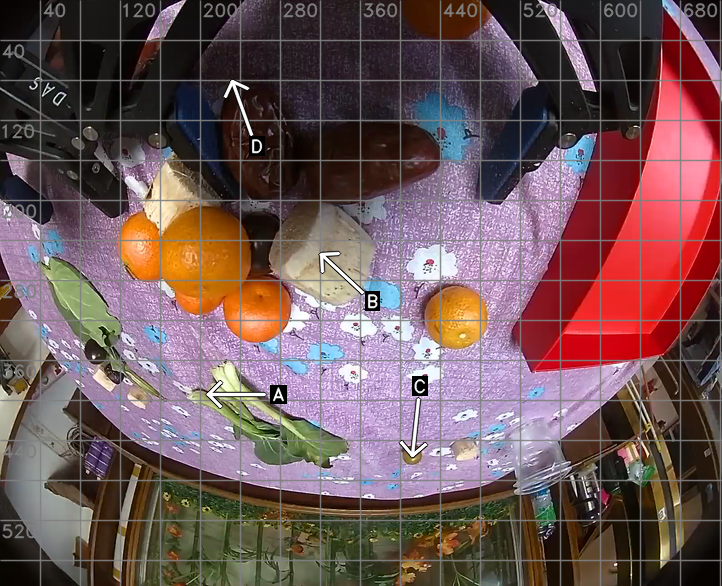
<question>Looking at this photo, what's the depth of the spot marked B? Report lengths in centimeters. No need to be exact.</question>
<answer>9 centimetres.</answer>
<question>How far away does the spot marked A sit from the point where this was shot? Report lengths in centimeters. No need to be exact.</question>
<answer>21 centimetres.</answer>
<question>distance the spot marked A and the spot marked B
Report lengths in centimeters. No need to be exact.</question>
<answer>20 centimetres.</answer>
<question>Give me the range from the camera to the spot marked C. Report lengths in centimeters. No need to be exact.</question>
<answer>27 centimetres.</answer>
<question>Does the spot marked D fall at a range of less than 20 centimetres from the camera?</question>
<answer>Yes.</answer>
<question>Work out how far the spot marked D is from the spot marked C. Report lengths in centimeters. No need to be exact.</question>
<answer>35 centimetres.</answer>
